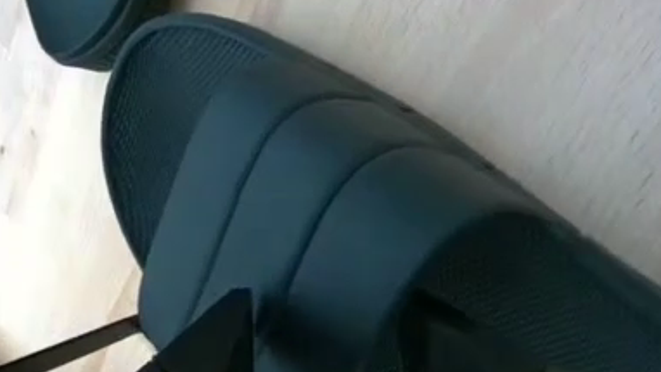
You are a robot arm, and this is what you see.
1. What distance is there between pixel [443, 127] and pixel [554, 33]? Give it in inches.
1.7 inches.
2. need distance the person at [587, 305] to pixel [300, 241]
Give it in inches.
No person in view, so I can't say.
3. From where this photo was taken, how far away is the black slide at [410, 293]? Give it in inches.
4.0 inches.
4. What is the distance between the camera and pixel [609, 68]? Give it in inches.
6.7 inches.
